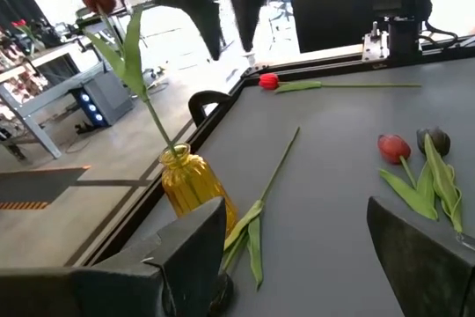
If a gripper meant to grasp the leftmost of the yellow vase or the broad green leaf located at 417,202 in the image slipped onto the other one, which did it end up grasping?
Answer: the broad green leaf
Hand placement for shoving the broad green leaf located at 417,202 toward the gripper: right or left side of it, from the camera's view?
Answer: right
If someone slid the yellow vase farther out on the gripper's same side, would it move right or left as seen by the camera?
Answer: left
